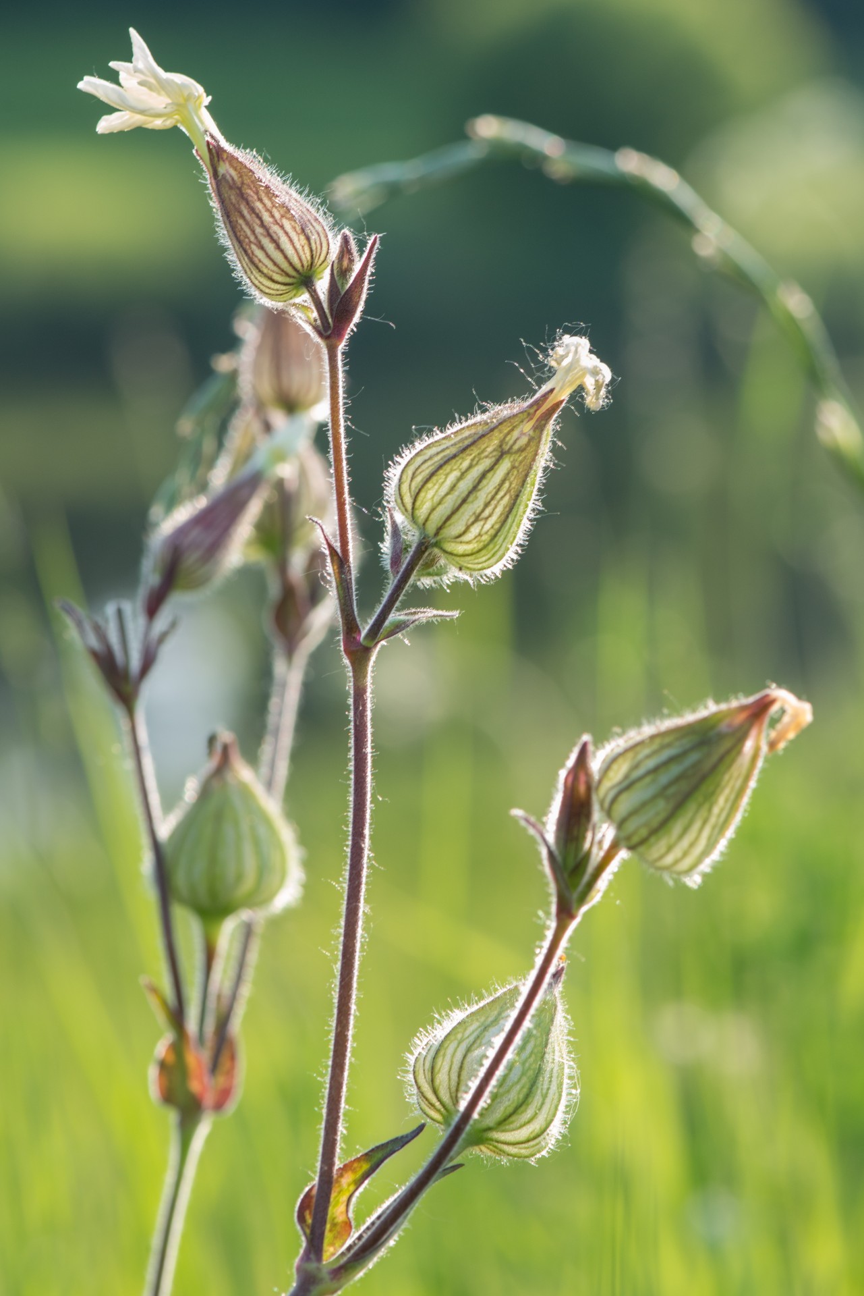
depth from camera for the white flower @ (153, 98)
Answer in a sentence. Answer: I'd say 205 millimeters.
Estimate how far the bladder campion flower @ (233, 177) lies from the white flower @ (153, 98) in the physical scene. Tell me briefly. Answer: 11 millimeters or so.
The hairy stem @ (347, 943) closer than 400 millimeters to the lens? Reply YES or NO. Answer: YES
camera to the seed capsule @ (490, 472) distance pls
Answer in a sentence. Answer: The depth is 207 millimeters.
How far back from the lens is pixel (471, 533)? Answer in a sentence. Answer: The camera is 208 millimeters from pixel (471, 533).
